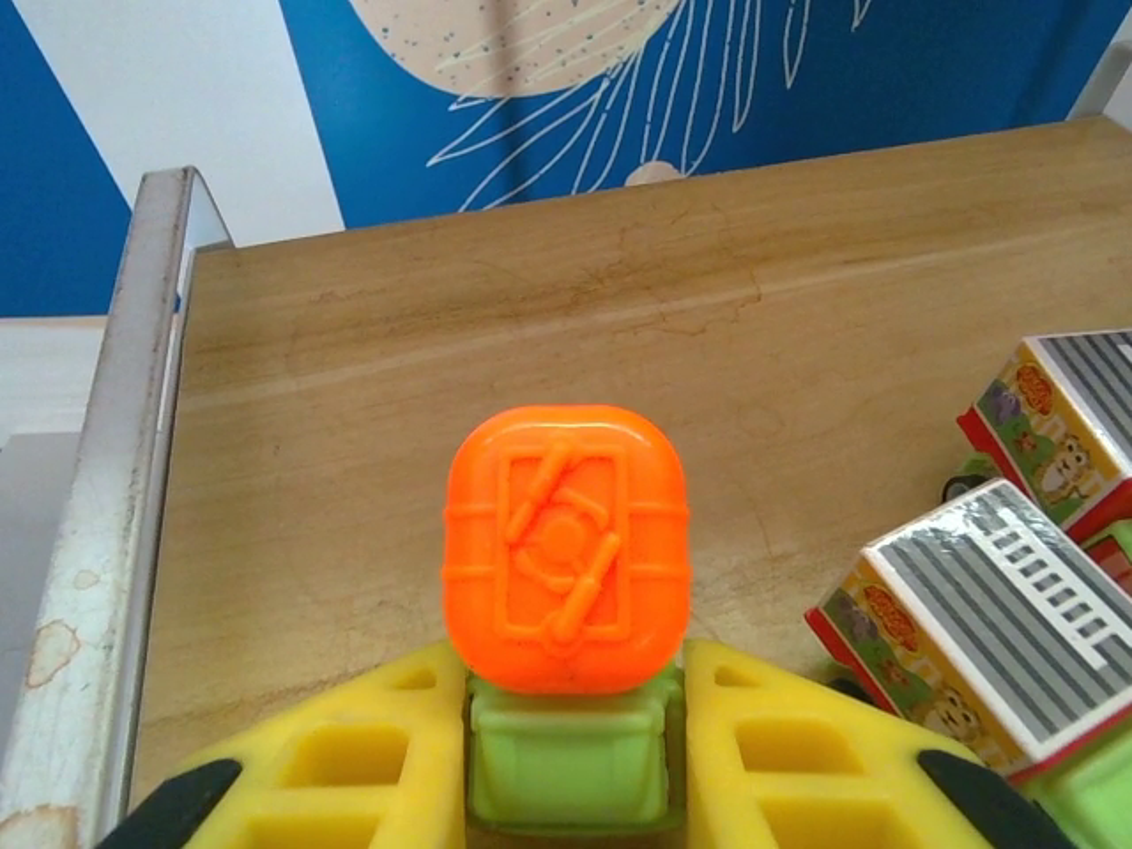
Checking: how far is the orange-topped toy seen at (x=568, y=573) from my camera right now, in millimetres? 66
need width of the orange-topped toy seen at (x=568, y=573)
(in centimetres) 2.4
